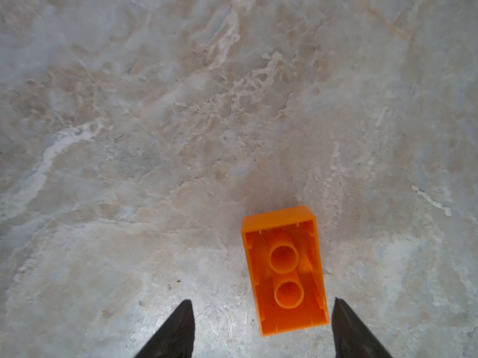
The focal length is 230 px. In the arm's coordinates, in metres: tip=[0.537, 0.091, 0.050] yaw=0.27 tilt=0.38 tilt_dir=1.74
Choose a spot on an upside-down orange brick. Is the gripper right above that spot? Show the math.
Upside-down orange brick: at (284, 271)
Going straight down, the gripper lands at: (260, 297)
Gap right in the picture: about 0.010 m
Gap up in the picture: about 0.012 m
Picture right, in the arm's axes = (cos(yaw), sin(yaw)) = (cos(0.27), sin(0.27)) = (0.964, 0.267)
Picture up, in the arm's axes = (-sin(yaw), cos(yaw)) = (-0.267, 0.964)
Move = gap right * picture right + gap up * picture up = 0.010 * (0.964, 0.267) + 0.012 * (-0.267, 0.964) = (0.006, 0.014) m
Goal = tip + move = (0.537, 0.091) + (0.006, 0.014) = (0.543, 0.105) m
Length of the move = sqrt(0.006^2 + 0.014^2) = 0.015 m
Lined up (within 0.02 m)? 0.015 < 0.02, so yes
